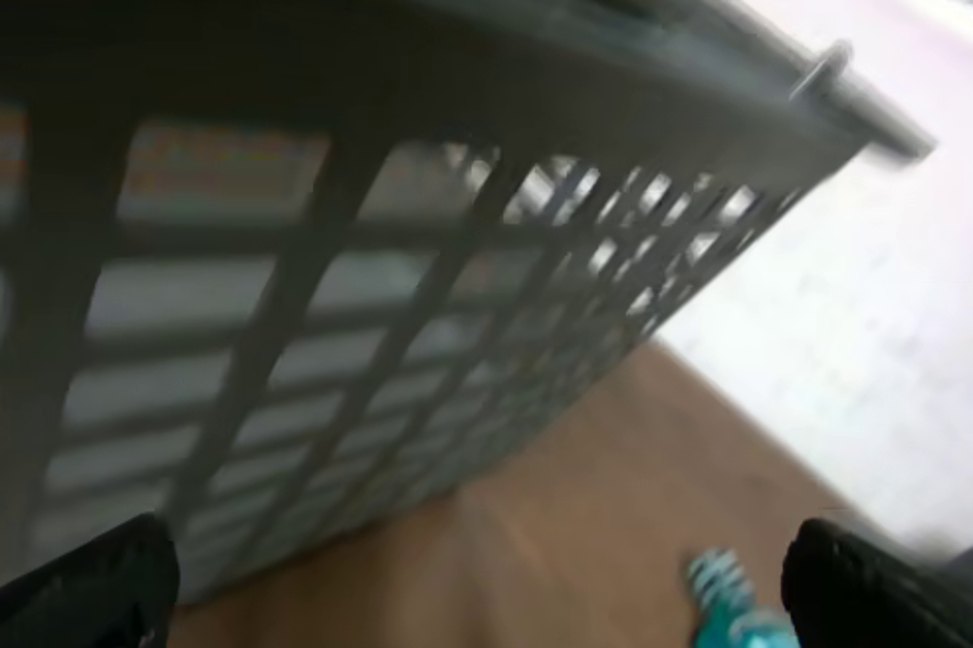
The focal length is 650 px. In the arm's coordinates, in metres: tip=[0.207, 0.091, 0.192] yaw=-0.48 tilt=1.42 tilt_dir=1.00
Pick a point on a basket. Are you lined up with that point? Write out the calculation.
Basket: pixel (335, 268)
Going straight down, the gripper lands: below the picture
Gap right in the picture: about -0.033 m
Gap up in the picture: about 0.042 m
Picture right, in the arm's axes = (cos(yaw), sin(yaw)) = (cos(-0.48), sin(-0.48)) = (0.887, -0.462)
Picture up, in the arm's axes = (-sin(yaw), cos(yaw)) = (0.462, 0.887)
Move = gap right * picture right + gap up * picture up = -0.033 * (0.887, -0.462) + 0.042 * (0.462, 0.887) = (-0.010, 0.053) m
Target = tip + move = (0.207, 0.091) + (-0.010, 0.053) = (0.197, 0.144) m
Length of the move = sqrt((-0.010)^2 + 0.053^2) = 0.054 m
Lined up (within 0.02 m)? 0.054 >= 0.02, so no
